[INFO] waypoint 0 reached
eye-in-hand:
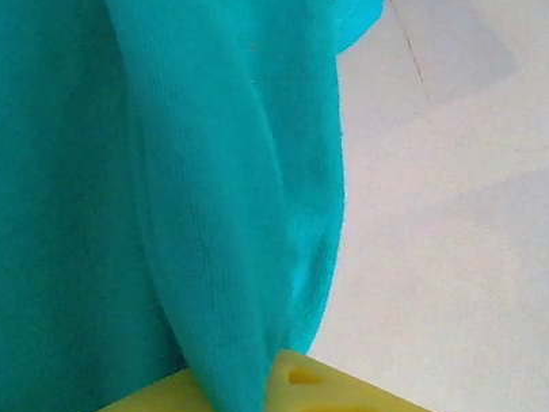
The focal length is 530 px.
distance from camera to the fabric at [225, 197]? 8.5 centimetres
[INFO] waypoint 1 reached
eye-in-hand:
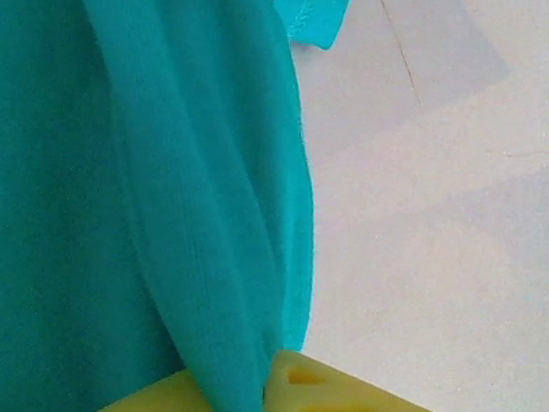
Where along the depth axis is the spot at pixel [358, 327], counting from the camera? 16.3 centimetres
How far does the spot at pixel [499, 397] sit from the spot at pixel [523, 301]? 4.7 centimetres
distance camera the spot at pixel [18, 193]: 10.4 centimetres
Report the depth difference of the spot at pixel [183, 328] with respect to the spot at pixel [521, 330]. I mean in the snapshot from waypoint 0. -13.5 centimetres
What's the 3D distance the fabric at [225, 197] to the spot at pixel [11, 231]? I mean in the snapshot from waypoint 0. 4.7 centimetres
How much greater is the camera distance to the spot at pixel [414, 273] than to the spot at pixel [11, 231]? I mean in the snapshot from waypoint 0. 7.9 centimetres
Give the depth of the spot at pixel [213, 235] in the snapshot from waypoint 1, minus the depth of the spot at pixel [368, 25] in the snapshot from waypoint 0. -11.0 centimetres
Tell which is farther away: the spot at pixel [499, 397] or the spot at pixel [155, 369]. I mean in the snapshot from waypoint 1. the spot at pixel [499, 397]
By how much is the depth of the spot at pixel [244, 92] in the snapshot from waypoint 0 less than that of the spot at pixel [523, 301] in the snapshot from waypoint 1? 12.0 centimetres
